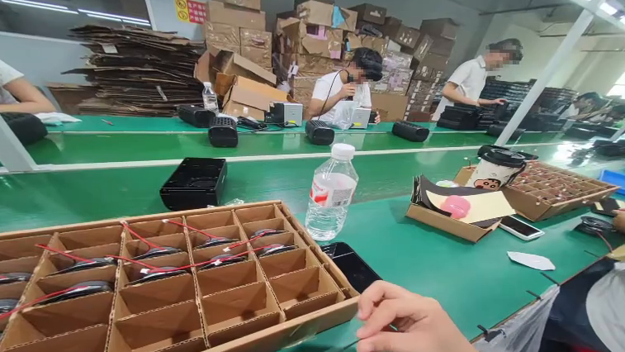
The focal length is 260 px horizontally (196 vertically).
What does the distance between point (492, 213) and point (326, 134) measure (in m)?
0.785

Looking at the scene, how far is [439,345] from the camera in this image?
16.3cm

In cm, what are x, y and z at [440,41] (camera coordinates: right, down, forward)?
(195.0, -263.7, 432.6)

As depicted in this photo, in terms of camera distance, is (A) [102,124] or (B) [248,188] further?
(A) [102,124]

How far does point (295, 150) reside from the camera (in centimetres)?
146.6

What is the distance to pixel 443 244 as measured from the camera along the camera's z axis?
0.469 meters

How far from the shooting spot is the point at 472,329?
0.940 ft

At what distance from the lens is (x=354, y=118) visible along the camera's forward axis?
61.34 inches

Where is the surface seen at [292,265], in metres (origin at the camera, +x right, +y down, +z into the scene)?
(-0.029, 0.170, 0.349)

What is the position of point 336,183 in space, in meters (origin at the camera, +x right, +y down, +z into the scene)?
(0.037, 0.016, 0.385)

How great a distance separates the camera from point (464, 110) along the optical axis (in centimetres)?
198.7

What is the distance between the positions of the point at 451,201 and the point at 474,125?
1823mm

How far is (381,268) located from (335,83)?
1.756m

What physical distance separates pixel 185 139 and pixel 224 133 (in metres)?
0.196

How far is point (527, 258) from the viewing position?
0.447 metres

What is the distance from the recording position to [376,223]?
52.5cm

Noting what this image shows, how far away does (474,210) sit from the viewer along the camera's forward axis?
53.9 centimetres

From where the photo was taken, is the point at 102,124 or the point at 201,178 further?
the point at 102,124

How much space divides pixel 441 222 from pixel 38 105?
5.665 feet

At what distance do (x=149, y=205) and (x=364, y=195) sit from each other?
0.503 meters
